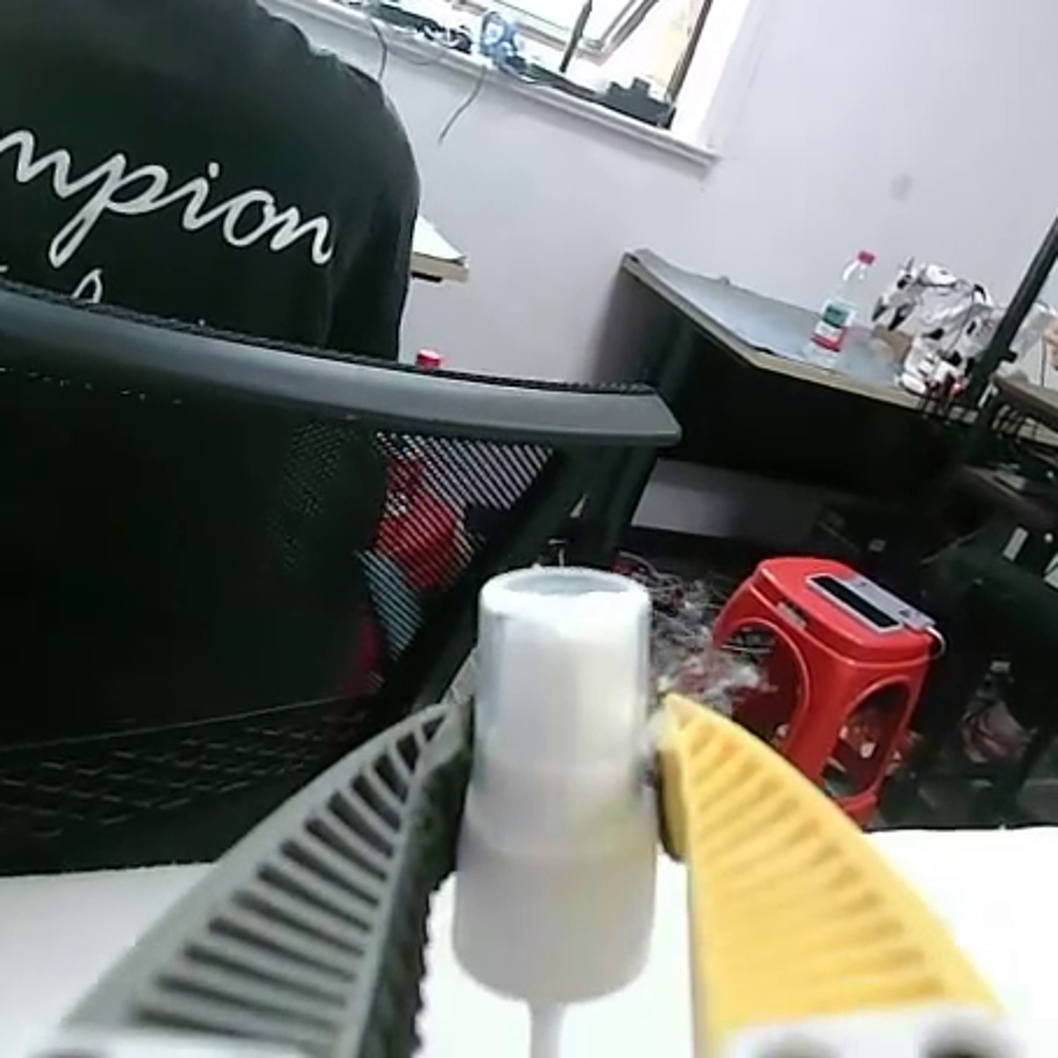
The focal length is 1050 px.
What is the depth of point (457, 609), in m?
0.575
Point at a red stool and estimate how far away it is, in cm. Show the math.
Position in the image: (828, 642)
Endpoints: (723, 606), (907, 729)
Apparent size = sqrt((907 - 723)^2 + (729 - 606)^2) = 221 px
Actual size ≈ 36.3 cm
Depth = focal length * actual size / apparent size = 1050 * 36.3 / 221 = 172.5 cm
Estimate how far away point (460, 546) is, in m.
0.527
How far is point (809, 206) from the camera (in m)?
2.245
